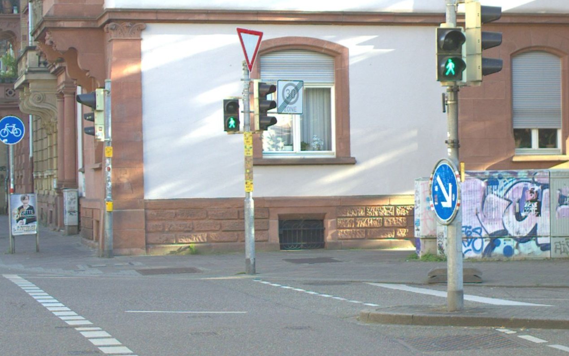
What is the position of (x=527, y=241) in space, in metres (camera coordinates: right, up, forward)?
(4.40, -1.14, 27.83)

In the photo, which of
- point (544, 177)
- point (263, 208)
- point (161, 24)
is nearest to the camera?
point (263, 208)

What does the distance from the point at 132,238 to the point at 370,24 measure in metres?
6.58

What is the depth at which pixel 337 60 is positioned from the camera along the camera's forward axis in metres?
31.9

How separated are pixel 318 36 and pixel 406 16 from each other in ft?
6.20

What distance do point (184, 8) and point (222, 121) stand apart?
2.38 metres

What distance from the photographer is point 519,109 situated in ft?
106

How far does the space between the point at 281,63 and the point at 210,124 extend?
199 centimetres

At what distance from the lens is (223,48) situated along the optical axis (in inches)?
1225

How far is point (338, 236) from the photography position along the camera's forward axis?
31581 mm

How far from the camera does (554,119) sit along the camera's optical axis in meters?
32.7

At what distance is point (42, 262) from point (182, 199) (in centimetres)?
316

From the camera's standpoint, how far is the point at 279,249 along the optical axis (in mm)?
31232

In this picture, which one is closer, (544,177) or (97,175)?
(544,177)

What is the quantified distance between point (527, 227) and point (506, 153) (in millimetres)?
4698

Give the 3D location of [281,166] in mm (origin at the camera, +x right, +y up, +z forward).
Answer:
(-60, 241, 31407)

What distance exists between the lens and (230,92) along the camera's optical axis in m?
31.1

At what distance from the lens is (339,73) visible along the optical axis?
31878 mm

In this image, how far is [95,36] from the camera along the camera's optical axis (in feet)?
106

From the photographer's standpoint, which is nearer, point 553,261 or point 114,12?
point 553,261

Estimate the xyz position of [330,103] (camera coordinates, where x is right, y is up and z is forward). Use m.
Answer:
(0.97, 1.55, 32.25)

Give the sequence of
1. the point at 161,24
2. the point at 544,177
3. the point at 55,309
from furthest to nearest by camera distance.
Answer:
the point at 161,24, the point at 544,177, the point at 55,309

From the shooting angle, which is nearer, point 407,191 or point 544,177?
point 544,177
